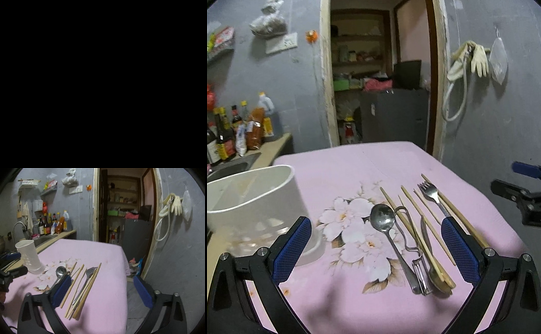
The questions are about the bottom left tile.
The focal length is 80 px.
The depth of the sink counter near (x=53, y=240) is 562 mm.
The camera's distance to point (x=98, y=288) comes out to 211 mm.
The camera is separated from the open doorway near (x=123, y=206) by 1701 mm.
In this image, the depth of point (x=65, y=260) is roughly 329 mm.
In camera coordinates, point (x=88, y=305) has a depth of 162 mm.
The distance separating the open doorway near (x=123, y=206) and point (x=158, y=287) is roughly 1892 mm.
